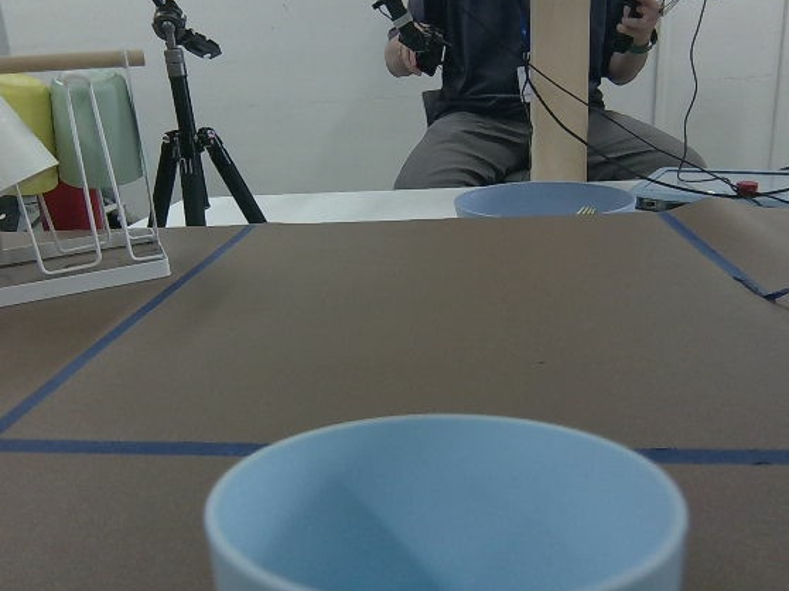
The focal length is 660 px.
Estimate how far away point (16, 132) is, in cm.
46.6
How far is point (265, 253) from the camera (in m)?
0.571
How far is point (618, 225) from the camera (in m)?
0.587
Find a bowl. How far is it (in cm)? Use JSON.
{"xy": [518, 200], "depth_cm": 80.5}
